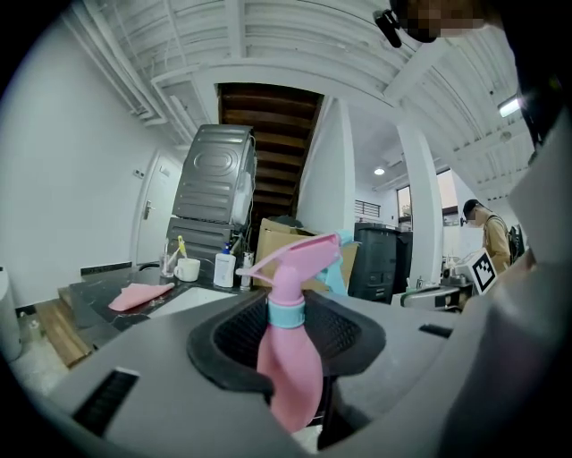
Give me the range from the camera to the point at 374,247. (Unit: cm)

Close to 107.7 cm.

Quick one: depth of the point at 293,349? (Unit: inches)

Somewhere near 3.3 in.

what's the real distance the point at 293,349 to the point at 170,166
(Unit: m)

Straight line: 3.319 m.

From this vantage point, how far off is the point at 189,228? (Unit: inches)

Roughly 33.5 in.

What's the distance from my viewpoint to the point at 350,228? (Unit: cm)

94.9 cm, roughly.

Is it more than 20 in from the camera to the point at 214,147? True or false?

True

